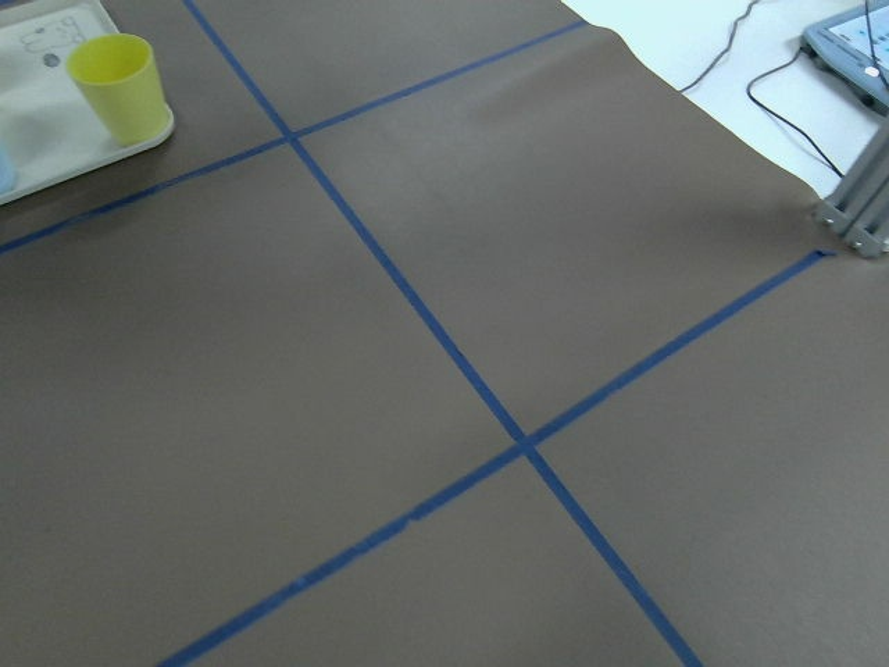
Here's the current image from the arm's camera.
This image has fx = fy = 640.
Question: Hey, how wide's the cup seen at (113, 68), in cm? Tell me briefly.
Answer: 6.9 centimeters or so.

Question: depth of the cup seen at (113, 68)
[cm] Answer in a sentence.
Answer: It's 62.2 centimeters away.

